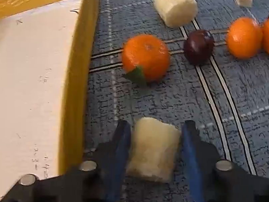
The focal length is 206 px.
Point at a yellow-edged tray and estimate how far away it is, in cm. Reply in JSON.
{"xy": [77, 61], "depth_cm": 13.3}
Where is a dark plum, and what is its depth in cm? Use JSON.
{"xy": [198, 51], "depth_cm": 15.8}
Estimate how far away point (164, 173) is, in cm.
10.1
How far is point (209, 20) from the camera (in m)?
0.203
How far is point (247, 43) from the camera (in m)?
0.150
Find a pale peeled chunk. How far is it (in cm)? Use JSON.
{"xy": [153, 153], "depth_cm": 10.1}
